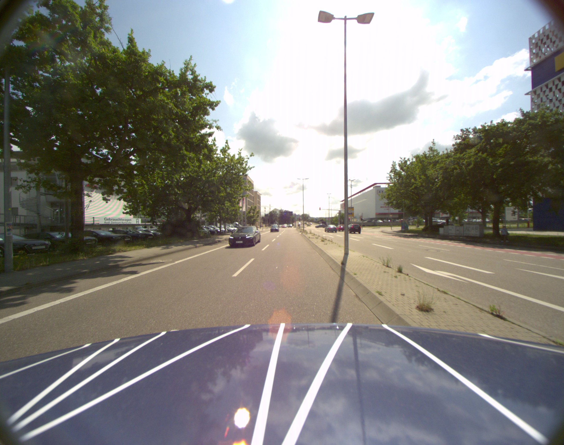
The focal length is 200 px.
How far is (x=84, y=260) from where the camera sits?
9.14m

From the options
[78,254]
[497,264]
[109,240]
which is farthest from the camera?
[109,240]

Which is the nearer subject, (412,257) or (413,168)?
(412,257)

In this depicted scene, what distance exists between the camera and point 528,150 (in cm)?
2036

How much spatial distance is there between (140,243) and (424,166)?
1516 inches

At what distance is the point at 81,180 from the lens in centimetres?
997

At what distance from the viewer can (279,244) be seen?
627 inches

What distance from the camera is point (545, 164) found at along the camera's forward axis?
608 inches

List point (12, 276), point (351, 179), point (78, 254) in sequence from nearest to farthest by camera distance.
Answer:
point (12, 276), point (78, 254), point (351, 179)

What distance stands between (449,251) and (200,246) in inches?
667

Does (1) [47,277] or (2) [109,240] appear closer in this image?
(1) [47,277]

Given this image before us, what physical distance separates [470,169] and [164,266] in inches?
1015

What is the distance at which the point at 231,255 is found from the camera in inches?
428

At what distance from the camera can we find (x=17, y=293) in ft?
16.8

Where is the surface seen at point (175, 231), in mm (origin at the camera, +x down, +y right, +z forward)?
(768, -11524, 21145)

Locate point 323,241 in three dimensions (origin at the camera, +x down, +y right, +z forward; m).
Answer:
(1.24, 2.90, 14.36)

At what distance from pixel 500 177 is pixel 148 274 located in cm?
2727

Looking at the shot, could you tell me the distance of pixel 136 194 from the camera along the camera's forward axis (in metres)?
11.7

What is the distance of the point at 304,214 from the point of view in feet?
125

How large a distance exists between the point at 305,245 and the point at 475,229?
22697 mm

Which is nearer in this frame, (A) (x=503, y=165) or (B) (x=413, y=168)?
(A) (x=503, y=165)

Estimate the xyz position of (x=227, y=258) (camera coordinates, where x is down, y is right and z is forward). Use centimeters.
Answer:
(170, -278, 992)

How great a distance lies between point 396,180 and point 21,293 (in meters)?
41.5
